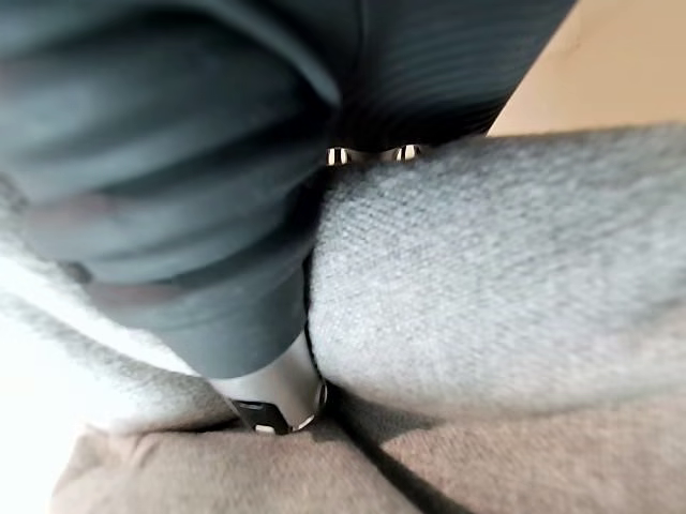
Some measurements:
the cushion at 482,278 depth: 50 millimeters
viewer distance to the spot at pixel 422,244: 54 millimeters
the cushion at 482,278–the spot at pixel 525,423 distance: 32 millimeters
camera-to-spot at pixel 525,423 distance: 61 millimeters
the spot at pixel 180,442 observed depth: 80 millimeters
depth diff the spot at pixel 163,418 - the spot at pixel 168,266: 35 millimeters
